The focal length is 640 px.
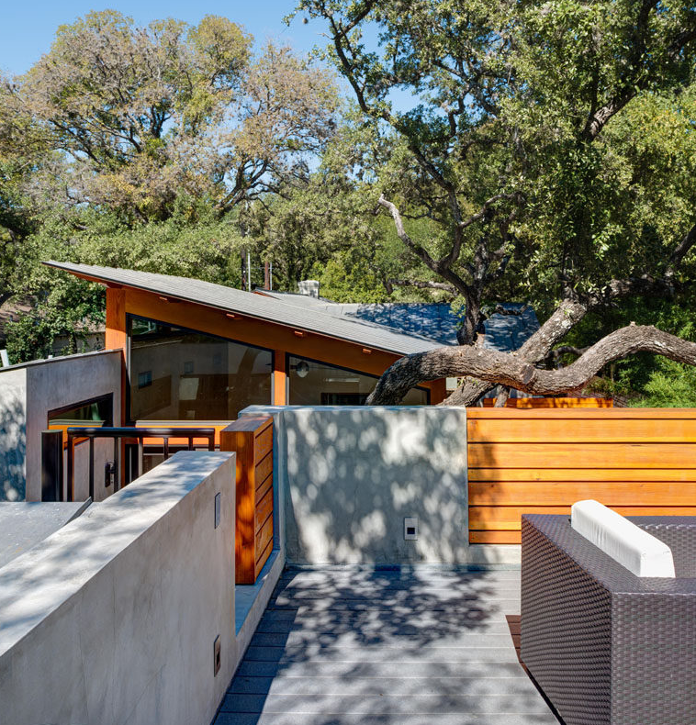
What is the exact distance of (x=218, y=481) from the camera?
3071 millimetres

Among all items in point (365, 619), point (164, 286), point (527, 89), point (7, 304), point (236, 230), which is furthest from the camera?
point (7, 304)

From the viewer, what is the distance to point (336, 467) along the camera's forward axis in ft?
16.3

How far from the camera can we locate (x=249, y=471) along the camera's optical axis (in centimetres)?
389

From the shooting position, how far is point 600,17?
7.94 meters

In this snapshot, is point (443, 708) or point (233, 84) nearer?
point (443, 708)

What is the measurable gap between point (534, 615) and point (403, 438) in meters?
1.84

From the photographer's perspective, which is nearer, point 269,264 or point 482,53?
point 482,53

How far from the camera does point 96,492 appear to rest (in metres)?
9.28

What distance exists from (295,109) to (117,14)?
8306mm

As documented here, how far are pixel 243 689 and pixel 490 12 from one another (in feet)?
40.9

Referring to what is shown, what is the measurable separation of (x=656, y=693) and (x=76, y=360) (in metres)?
8.26

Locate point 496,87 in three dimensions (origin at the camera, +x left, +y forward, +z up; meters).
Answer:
(-3.21, 13.80, 5.95)

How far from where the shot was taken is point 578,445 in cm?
493

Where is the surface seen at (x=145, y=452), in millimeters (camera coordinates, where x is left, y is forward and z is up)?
(2666, 8380, -1191)

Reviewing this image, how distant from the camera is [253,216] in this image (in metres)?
30.1

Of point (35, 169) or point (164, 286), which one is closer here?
point (164, 286)

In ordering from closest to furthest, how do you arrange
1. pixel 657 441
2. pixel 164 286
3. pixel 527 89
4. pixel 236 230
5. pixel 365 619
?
pixel 365 619 < pixel 657 441 < pixel 164 286 < pixel 527 89 < pixel 236 230

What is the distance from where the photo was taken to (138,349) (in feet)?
34.2

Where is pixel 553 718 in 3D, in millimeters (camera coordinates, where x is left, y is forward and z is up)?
(-983, 3052, -1704)

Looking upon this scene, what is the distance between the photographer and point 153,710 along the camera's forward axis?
2.10 metres

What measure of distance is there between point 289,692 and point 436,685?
76 cm

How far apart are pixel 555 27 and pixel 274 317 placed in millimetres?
5407
